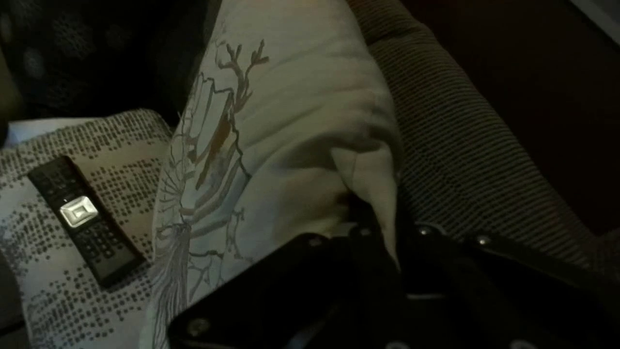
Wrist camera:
Find the depth of the surface at column 534, row 56. (Unit: mm)
=> ~513 mm
What is the depth value of the surface at column 348, row 213? (Unit: mm)
=> ~151 mm
Which is the closer of the two, the surface at column 558, row 64 or the surface at column 23, row 101?
=> the surface at column 558, row 64
Which has more distance from the camera: the surface at column 38, row 46 or the surface at column 8, row 161?
=> the surface at column 38, row 46
